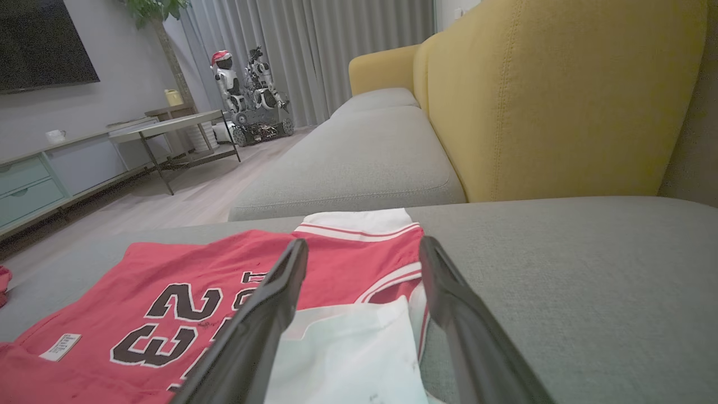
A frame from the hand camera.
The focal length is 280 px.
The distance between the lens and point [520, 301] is 22.4 cm.
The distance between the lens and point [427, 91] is 142.2 cm.
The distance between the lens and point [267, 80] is 314.2 cm.
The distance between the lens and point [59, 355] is 25.0 cm.
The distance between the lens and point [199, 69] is 353.4 cm.
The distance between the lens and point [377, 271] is 27.0 cm.
